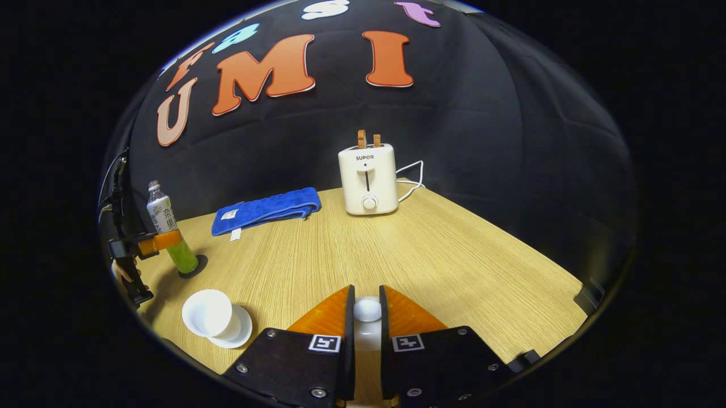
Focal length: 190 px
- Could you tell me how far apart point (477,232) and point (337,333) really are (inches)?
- 12.2 in
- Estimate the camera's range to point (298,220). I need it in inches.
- 18.1 in
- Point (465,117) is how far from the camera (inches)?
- 20.4 in
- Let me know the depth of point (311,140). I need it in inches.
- 21.1 in
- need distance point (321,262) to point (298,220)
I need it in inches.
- 8.6 in
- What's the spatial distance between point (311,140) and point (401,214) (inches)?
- 15.3 in
